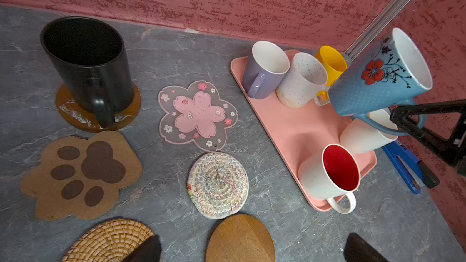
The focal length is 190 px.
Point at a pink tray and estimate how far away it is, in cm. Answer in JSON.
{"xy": [294, 128], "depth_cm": 44.6}
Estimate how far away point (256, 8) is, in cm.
49.2
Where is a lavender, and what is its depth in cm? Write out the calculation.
Pixel: (265, 70)
Endpoints: (246, 64), (283, 78)
Size in the image = sqrt((283 - 246)^2 + (78 - 64)^2) = 40 px
Actual size ≈ 8.1 cm
Depth = focal length * actual size / size in the image = 190 * 8.1 / 40 = 38.5 cm
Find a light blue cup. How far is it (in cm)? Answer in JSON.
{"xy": [378, 74], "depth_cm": 22.4}
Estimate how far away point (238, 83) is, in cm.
43.2
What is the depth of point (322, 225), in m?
0.365
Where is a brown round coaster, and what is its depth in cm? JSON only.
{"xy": [74, 114], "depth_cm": 27.9}
